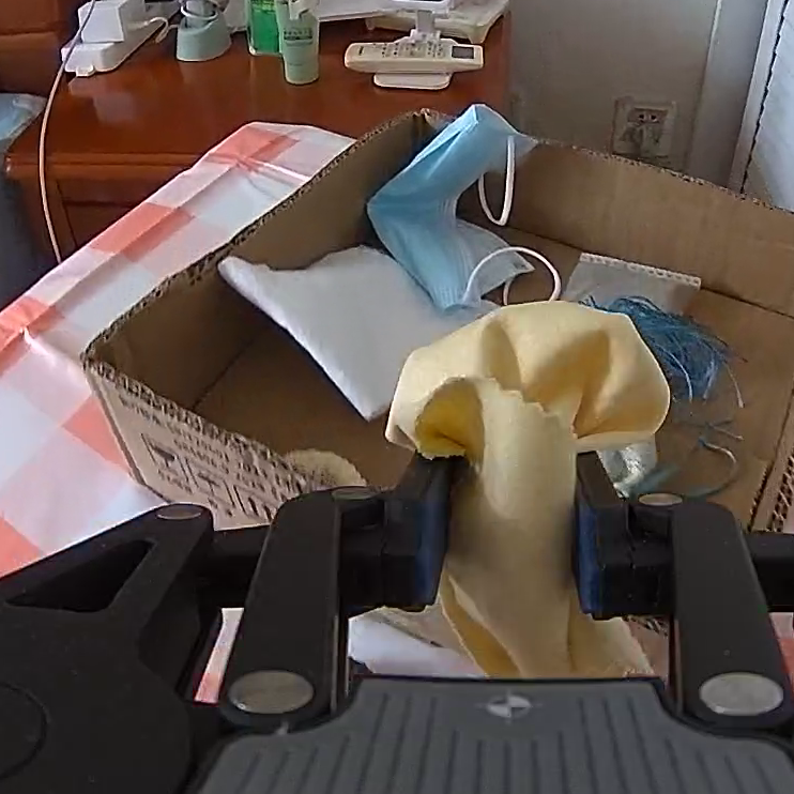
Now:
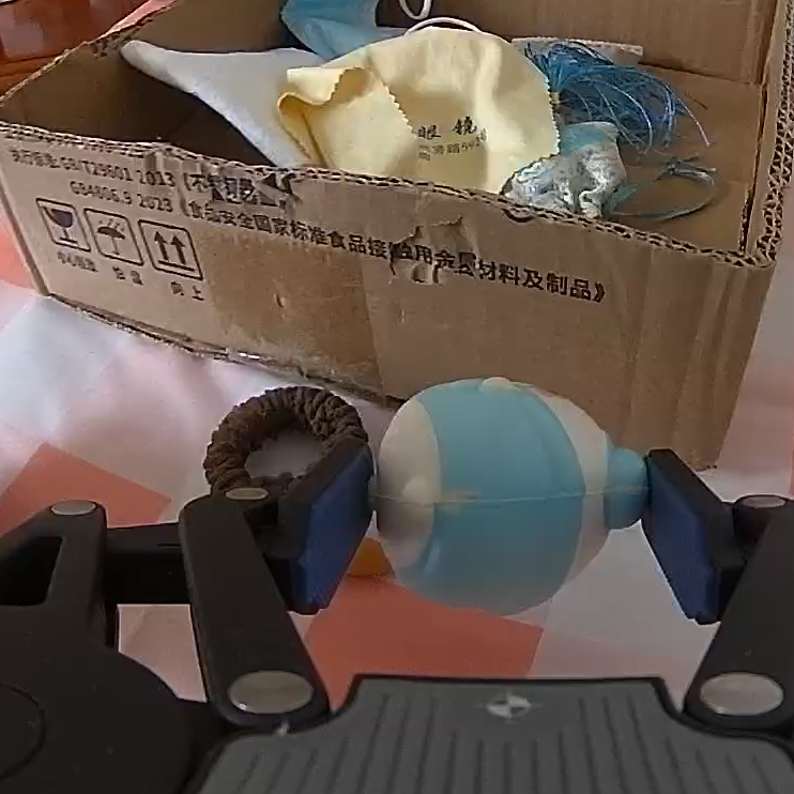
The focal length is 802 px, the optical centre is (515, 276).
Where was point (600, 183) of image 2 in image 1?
[633, 473]
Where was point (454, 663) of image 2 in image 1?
out of view
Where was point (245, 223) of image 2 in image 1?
hidden
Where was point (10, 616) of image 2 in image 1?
on the gripper
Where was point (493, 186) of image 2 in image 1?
hidden
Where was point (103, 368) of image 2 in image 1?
hidden
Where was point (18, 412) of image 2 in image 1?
hidden
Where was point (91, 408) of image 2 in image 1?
hidden
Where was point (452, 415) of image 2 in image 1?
hidden
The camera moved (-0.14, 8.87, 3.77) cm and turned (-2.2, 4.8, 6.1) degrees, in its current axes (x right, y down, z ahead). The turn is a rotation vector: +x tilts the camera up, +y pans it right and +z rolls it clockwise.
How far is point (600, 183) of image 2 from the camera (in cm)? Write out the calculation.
Match in image 1: (633, 473)
Lens distortion: small
Without the rotation = (633, 473) rotated by (2.2, -4.8, -6.1) degrees = (583, 429)
Shift in y = 429 - 183 = 246 px
Pixels from centre = 429 - 276 = 153 px
Depth = (focal length · move down - pixels from centre · move ahead) / shift = (802 · 8.87 - 153 · 3.77) / 246 = (7113.74 - 576.81) / 246 = 6536.93 / 246 = 26.6 cm
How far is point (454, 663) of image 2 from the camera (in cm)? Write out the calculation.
Match in image 1: out of view, so can't triangulate
Depth by eye ≈ 17.3 cm
